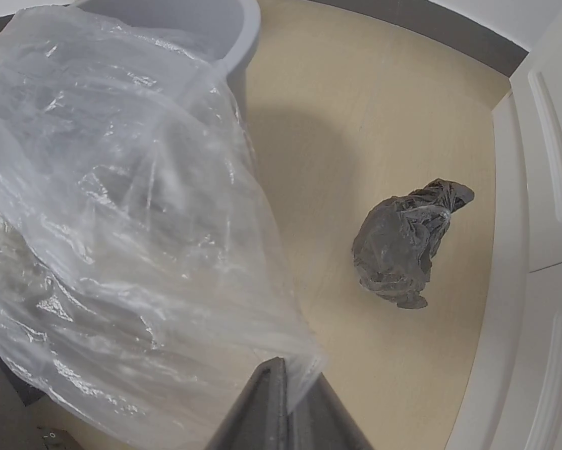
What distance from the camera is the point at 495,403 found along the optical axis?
200 mm

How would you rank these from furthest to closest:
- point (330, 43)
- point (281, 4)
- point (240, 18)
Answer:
point (281, 4) > point (330, 43) > point (240, 18)

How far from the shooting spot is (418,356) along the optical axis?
281 mm

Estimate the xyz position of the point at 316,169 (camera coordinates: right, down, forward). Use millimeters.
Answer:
(50, -79, 368)

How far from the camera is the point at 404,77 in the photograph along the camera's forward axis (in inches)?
17.90

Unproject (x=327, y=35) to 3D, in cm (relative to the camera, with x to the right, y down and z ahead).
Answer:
(10.2, -42.2, 49.8)

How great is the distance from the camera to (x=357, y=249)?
246 millimetres

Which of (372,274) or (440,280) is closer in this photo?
(372,274)

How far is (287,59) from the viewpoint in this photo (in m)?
0.460

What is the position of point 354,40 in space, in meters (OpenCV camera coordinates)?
(0.163, -0.409, 0.495)

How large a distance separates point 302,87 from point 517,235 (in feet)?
1.351

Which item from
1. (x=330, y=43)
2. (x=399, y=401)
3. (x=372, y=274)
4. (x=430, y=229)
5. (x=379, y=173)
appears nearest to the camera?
(x=430, y=229)

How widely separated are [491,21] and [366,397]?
794mm

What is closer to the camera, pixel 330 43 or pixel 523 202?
pixel 523 202

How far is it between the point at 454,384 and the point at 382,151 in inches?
13.67

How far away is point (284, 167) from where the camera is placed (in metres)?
0.368

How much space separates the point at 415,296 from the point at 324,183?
7.63 inches

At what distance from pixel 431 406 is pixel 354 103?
469mm

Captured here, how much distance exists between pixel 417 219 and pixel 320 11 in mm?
642

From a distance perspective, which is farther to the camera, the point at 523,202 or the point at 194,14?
the point at 523,202

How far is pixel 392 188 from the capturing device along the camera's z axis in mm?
362

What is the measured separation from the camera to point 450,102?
0.437m

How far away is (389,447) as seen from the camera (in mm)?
239
